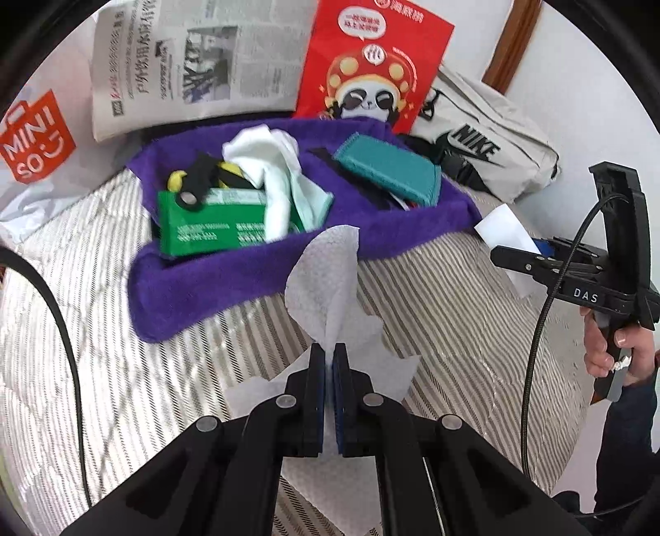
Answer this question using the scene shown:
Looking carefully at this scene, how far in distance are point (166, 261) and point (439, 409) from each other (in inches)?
8.44

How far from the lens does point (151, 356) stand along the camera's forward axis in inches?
5.30

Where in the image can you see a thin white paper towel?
[326,272]

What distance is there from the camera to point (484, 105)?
0.315 metres

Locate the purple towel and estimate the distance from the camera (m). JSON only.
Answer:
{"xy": [231, 276], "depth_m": 0.154}

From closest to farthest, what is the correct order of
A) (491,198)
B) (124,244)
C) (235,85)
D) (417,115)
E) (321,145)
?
1. (124,244)
2. (235,85)
3. (321,145)
4. (417,115)
5. (491,198)

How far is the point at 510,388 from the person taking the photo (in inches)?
7.01

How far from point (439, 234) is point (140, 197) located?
335 millimetres

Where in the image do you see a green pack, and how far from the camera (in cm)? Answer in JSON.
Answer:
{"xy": [210, 226], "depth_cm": 16.4}

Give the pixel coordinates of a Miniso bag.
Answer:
(32, 139)

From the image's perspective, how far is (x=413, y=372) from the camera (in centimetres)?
16.7

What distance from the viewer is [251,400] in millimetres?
119

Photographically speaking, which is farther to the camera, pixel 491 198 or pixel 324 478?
pixel 491 198

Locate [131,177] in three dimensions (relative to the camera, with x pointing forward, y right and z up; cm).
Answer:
(21.8, -23.6, 13.1)

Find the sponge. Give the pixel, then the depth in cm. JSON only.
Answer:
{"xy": [506, 230], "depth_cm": 17.9}

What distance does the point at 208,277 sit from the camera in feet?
0.477

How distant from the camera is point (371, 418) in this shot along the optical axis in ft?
0.234

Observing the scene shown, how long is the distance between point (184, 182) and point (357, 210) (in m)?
0.167

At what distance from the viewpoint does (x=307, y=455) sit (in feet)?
0.207

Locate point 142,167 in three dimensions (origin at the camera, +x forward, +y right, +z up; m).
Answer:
(0.190, -0.191, 0.123)

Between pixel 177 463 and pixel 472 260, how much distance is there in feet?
1.027

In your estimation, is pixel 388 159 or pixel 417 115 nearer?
pixel 388 159
